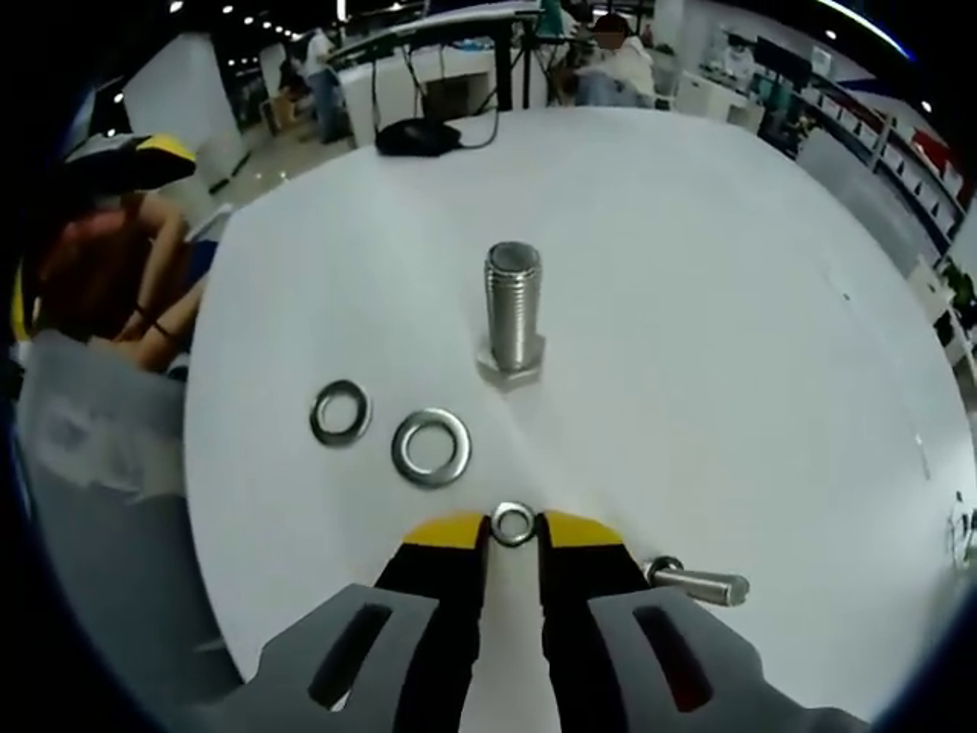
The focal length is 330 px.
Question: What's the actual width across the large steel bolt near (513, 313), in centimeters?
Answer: 2 cm

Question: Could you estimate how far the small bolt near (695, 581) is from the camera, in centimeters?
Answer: 8 cm

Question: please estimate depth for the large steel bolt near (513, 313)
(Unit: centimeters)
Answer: 12 cm

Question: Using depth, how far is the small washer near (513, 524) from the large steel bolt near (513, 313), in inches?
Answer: 3 in

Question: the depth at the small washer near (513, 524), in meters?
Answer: 0.12 m

